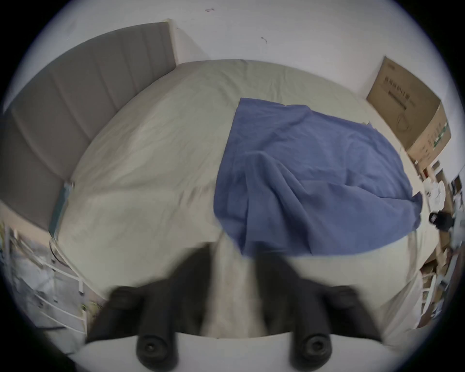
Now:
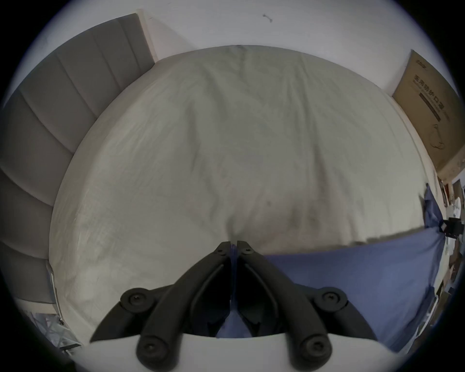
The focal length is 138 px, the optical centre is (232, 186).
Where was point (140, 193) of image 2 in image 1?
[201, 110]
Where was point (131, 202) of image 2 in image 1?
[195, 113]
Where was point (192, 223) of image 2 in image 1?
[230, 117]
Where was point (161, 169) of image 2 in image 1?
[212, 104]
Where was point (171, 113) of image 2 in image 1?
[211, 89]
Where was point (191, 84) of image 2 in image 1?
[218, 79]
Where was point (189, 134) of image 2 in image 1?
[224, 96]
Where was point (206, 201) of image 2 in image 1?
[235, 112]
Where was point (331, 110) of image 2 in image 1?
[294, 95]
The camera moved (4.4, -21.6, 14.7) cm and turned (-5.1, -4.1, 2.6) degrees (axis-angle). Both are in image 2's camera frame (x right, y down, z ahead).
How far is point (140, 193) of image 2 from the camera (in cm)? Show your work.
In image 1: (201, 110)
Lens distortion: too large to triangulate
Depth: about 13.9 cm
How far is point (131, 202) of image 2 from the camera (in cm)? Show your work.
In image 1: (195, 113)
Lens distortion: too large to triangulate
Depth: about 13.5 cm
